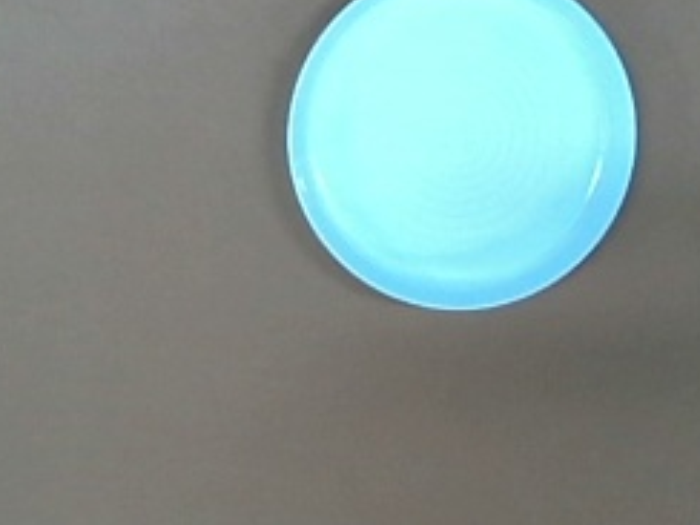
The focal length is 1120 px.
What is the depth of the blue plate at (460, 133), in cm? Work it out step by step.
True size ≈ 18.5 cm
Edges: (339, 258), (584, 13)
Size in pixels = √((584 − 339)² + (258 − 13)²) = 346 px
Depth = focal length × true size ÷ size in pixels = 1120 × 18.5 ÷ 346 = 59.9 cm
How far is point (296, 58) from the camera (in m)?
0.605
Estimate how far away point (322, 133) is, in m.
0.604
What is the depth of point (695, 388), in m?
0.633
